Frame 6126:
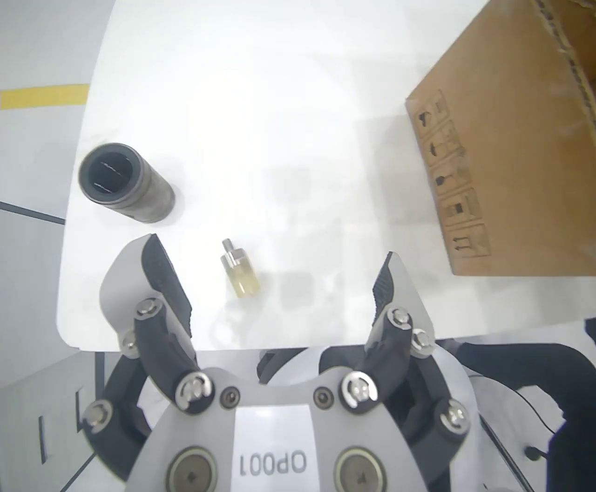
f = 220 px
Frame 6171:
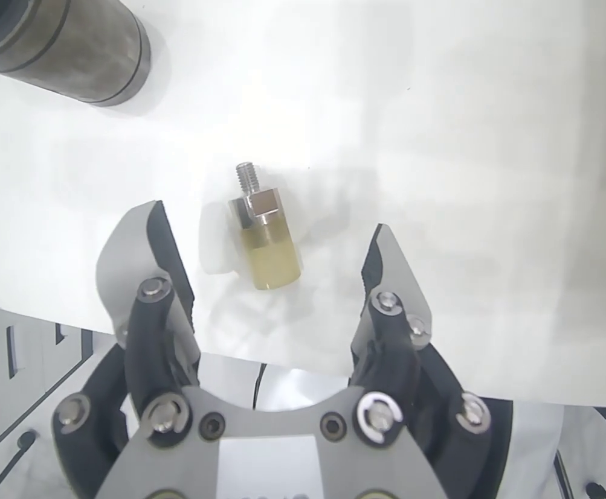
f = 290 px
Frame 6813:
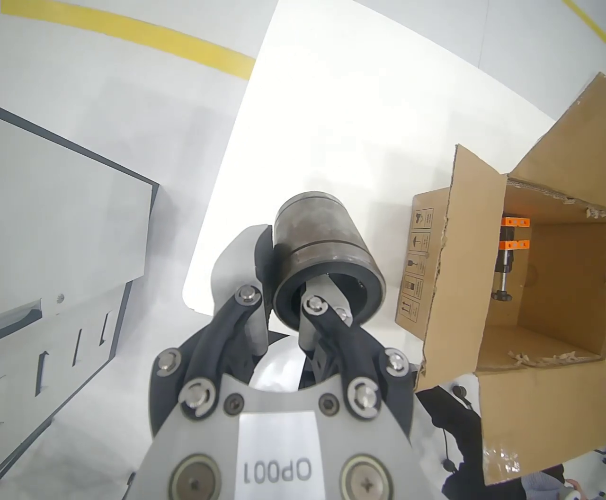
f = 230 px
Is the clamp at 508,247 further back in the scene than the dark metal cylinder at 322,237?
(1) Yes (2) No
1
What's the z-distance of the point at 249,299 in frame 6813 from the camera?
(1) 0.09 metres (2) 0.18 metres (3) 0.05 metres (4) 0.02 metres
1
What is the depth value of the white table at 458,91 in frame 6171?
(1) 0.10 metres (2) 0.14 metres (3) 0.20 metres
2
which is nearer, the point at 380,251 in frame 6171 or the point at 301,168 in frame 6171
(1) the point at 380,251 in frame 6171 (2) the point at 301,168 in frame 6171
1
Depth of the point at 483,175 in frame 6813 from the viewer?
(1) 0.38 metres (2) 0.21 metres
2
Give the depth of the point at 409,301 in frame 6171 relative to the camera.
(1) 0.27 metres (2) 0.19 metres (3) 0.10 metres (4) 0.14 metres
3
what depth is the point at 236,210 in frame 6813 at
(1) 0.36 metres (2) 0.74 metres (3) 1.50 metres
1
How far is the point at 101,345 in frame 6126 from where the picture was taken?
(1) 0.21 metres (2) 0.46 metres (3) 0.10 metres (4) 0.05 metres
1
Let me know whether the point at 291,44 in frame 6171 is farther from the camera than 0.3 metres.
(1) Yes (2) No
2
